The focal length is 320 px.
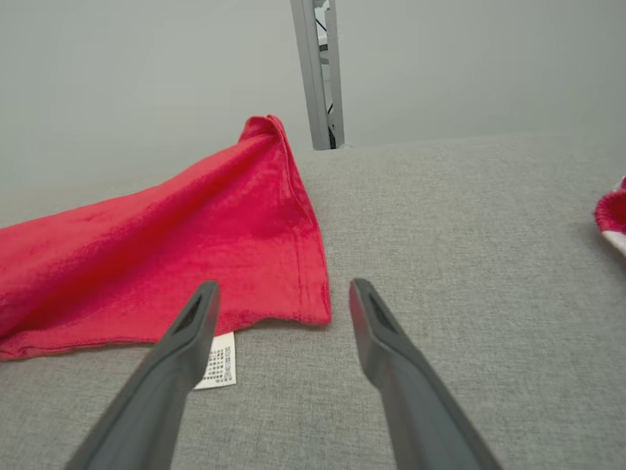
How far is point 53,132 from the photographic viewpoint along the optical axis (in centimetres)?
66.1

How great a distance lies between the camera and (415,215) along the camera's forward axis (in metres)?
0.247

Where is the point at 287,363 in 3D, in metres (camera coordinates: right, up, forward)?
(-0.013, -0.066, 0.164)

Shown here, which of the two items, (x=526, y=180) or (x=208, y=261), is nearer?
(x=208, y=261)

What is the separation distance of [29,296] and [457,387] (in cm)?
24.0

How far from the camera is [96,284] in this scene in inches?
8.00

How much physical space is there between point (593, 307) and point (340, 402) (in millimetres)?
134

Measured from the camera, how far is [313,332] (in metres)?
0.175

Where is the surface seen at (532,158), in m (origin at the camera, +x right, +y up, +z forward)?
(0.192, 0.068, 0.301)

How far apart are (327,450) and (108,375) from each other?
12.7cm

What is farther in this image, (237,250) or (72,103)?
(72,103)

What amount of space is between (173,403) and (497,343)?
15.1 centimetres

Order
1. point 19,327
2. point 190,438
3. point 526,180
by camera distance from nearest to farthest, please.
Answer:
point 190,438, point 19,327, point 526,180

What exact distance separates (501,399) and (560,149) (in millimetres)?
264

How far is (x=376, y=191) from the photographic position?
0.924 ft

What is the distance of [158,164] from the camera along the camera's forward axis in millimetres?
696

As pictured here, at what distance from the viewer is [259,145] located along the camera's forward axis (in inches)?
9.87

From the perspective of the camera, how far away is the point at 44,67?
0.573 m

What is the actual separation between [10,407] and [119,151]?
65.4 centimetres

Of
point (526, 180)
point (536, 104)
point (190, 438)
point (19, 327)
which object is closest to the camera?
point (190, 438)

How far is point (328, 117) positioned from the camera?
633 millimetres

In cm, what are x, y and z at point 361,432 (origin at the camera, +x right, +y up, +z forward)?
(2.0, -8.3, 13.8)
